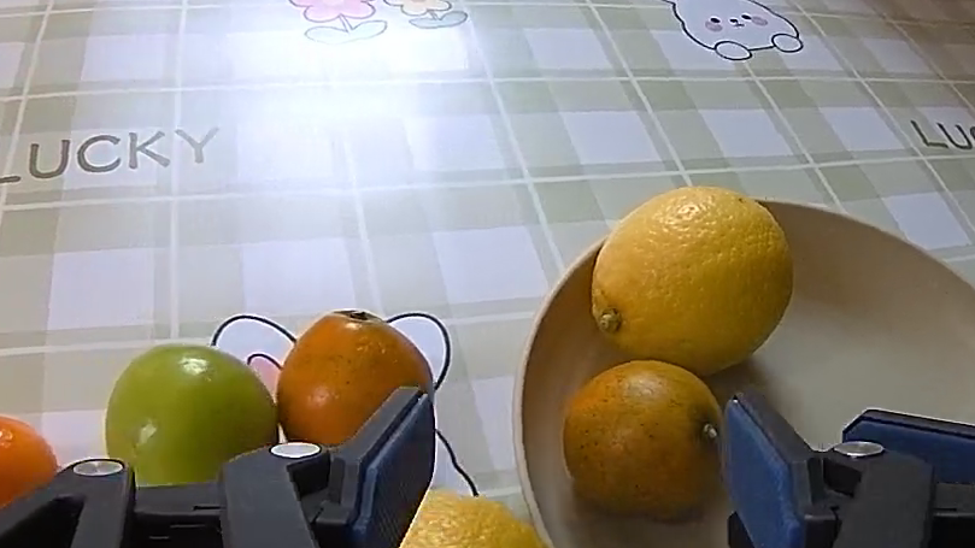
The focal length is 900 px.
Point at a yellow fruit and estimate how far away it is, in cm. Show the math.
Position in the image: (695, 272)
Opposite edges: (597, 254), (788, 300)
Apparent size = √((788 - 597)² + (300 - 254)²) = 196 px
Real size ≈ 5.8 cm
Distance from the camera = focal length × real size / apparent size = 900 × 5.8 / 196 = 26.6 cm
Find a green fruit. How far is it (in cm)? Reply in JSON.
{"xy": [186, 407], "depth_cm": 19.4}
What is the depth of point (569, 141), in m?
0.360
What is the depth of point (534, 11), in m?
0.427
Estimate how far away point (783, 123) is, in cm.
40.3
